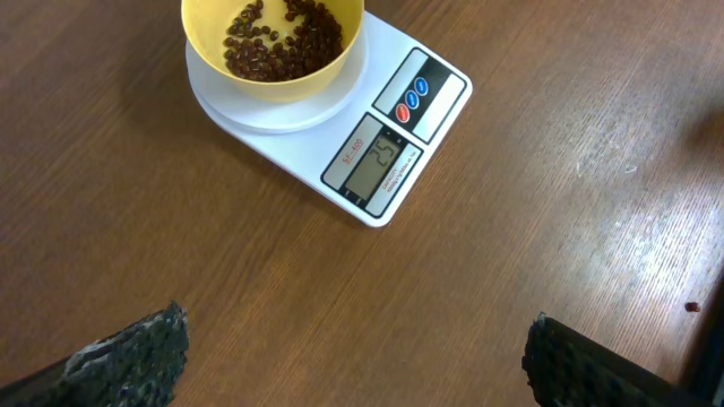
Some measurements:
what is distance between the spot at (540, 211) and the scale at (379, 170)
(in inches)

5.4

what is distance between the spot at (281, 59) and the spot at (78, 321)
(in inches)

9.8

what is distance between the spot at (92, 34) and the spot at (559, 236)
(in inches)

17.4

